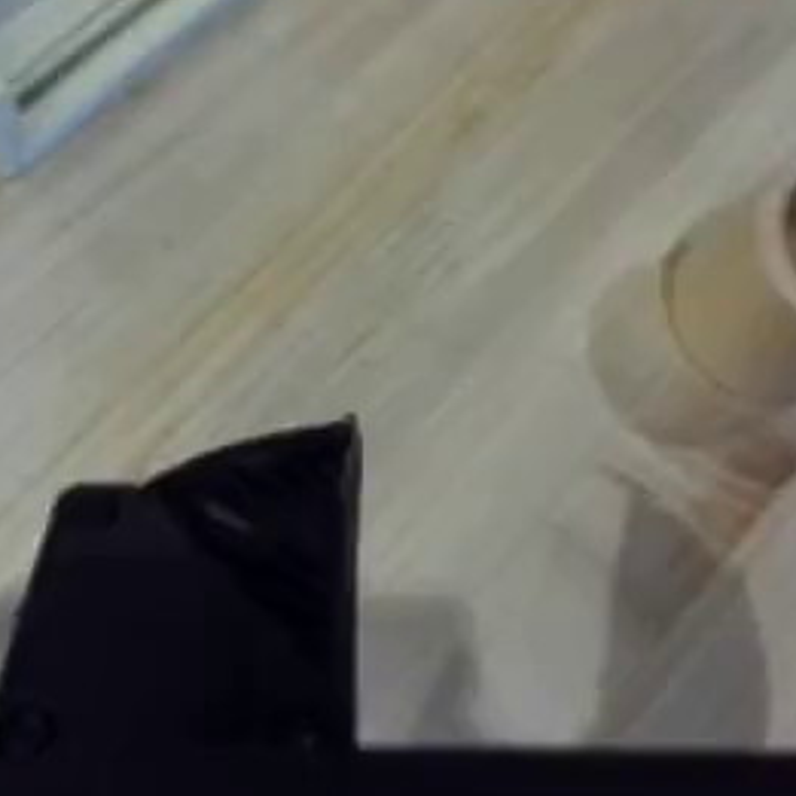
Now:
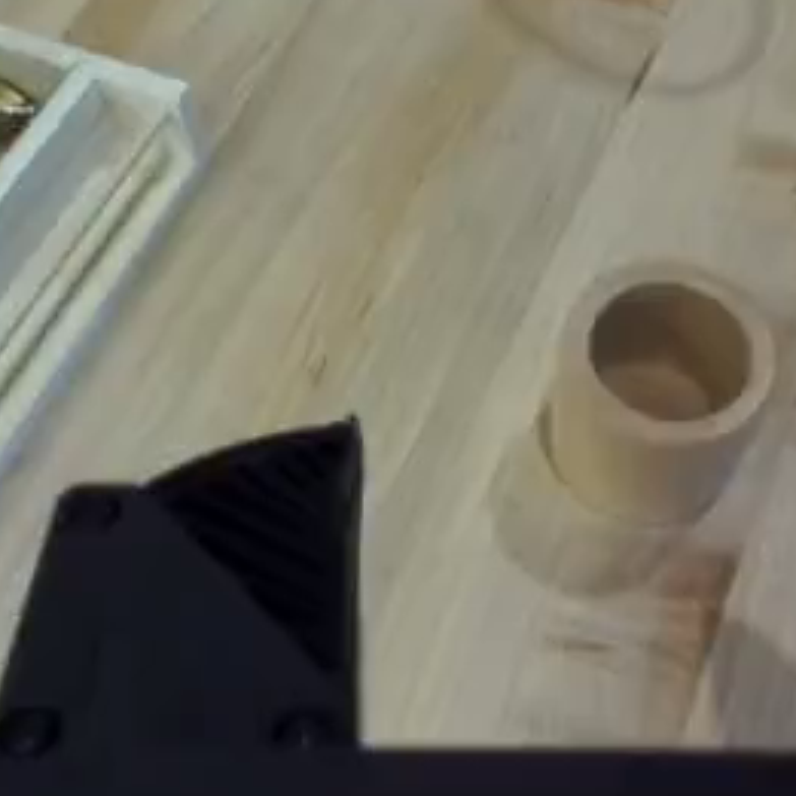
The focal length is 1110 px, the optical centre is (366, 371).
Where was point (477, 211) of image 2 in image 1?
[684, 15]
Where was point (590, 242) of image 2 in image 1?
[784, 94]
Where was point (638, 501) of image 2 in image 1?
[746, 372]
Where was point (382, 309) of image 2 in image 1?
[554, 79]
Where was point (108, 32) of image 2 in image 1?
out of view
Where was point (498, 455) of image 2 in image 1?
[619, 274]
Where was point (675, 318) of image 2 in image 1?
out of view
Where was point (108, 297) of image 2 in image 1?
out of view
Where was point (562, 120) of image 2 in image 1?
out of view
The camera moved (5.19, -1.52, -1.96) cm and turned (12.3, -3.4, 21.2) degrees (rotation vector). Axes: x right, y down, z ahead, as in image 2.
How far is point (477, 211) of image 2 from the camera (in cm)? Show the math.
Match in image 1: (684, 15)
Lens distortion: small
Corrected for the turn = (684, 15) rotated by (-12.3, 3.4, -21.2) degrees = (633, 159)
Parallax in x = 633 - 477 = 156 px
Pixels from centre = 633 - 366 = 267 px
Depth = (focal length · move right - pixels from centre · move ahead) / parallax = (1110 · 5.19 - 267 · (-1.96)) / 156 = (5760.9 - (-523.32)) / 156 = 6284.22 / 156 = 40.3 cm
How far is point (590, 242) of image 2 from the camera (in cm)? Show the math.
Match in image 1: (784, 94)
Lens distortion: small
Corrected for the turn = (784, 94) rotated by (-12.3, 3.4, -21.2) degrees = (756, 190)
Parallax in x = 756 - 590 = 166 px
Pixels from centre = 756 - 366 = 390 px
Depth = (focal length · move right - pixels from centre · move ahead) / parallax = (1110 · 5.19 - 390 · (-1.96)) / 166 = (5760.9 - (-764.4)) / 166 = 6525.3 / 166 = 39.3 cm
